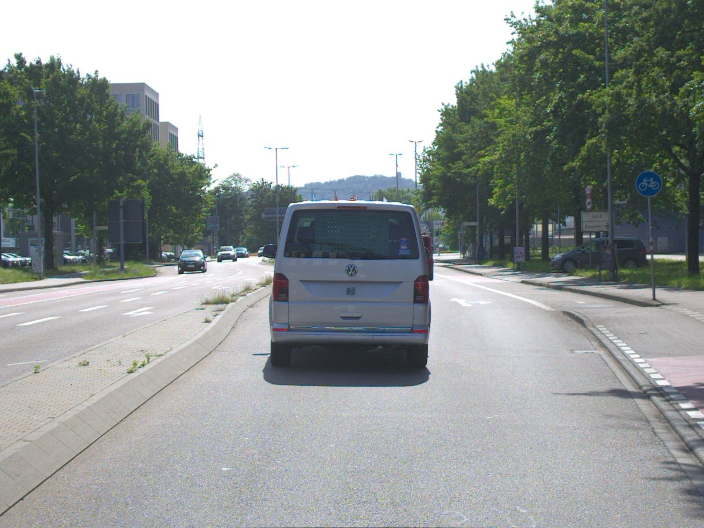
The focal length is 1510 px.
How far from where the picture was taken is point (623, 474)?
10.2 metres

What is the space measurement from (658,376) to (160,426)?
6.98 metres

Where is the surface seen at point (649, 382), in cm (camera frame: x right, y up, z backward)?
(326, -129, -1650)

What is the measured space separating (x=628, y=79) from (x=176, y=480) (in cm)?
4348

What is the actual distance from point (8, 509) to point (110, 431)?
10.5 ft

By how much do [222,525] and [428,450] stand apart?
10.3ft

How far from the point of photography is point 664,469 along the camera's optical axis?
10401mm

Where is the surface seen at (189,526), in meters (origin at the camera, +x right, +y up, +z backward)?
(-0.87, -1.40, -8.09)

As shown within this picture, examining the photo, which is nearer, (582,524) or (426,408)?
(582,524)

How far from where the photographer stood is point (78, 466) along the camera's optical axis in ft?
32.7

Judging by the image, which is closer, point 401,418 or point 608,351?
point 401,418

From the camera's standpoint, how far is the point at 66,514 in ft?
27.3

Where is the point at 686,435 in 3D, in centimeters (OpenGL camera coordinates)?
(267, -136, -1206)

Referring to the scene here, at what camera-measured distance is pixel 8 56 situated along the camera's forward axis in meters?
72.4

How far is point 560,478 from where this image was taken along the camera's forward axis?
9831 mm

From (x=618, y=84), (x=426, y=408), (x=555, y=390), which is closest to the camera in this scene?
(x=426, y=408)

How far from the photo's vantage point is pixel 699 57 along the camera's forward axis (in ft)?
158

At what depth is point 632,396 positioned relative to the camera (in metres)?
15.3

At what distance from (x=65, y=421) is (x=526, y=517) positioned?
157 inches

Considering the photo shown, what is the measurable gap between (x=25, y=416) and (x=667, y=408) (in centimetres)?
594

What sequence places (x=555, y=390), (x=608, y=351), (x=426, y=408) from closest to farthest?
(x=426, y=408) → (x=555, y=390) → (x=608, y=351)

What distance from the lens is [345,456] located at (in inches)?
420

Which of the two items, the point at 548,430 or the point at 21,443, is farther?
the point at 548,430
